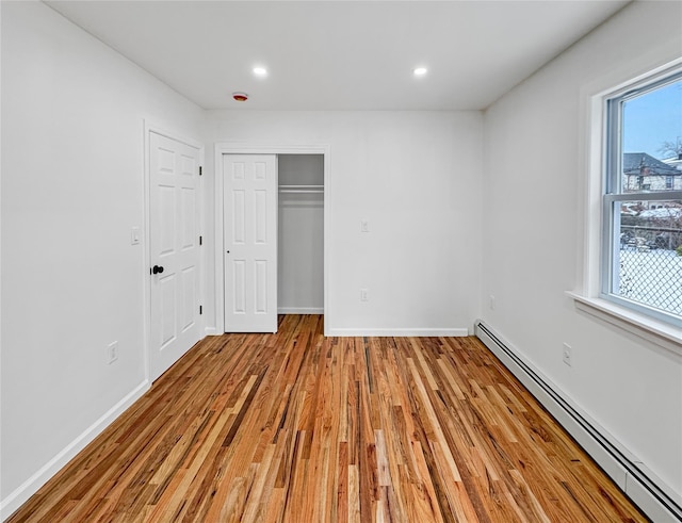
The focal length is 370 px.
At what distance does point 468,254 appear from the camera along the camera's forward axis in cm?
412

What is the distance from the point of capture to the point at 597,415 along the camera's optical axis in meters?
2.15

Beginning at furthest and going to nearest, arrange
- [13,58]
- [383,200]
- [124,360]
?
[383,200] > [124,360] > [13,58]

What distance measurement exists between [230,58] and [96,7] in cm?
85

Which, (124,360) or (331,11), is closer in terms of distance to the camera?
(331,11)

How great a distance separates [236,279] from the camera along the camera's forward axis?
4.19 metres

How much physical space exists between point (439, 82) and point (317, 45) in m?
1.21

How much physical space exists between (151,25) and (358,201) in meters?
2.40

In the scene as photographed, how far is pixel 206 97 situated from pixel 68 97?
1.61m

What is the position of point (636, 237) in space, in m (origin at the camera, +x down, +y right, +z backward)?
(-0.13, 1.62, -2.04)

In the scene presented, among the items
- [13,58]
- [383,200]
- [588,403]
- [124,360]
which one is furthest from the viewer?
[383,200]

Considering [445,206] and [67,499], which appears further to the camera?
[445,206]

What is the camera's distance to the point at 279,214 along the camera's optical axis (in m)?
4.99

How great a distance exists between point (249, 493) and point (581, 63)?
311 centimetres

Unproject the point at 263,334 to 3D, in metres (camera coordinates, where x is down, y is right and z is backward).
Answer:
(0.83, -0.88, -4.21)

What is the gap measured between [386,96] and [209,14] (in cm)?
183

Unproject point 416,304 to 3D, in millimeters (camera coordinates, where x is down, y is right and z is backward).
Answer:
(478, 842, -4160)

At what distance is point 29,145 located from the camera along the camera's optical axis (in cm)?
184

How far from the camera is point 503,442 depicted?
2.19 m

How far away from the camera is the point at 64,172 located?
2.07 m

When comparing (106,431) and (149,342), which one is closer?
(106,431)

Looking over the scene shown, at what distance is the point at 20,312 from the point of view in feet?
5.91

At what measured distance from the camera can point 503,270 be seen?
3562mm
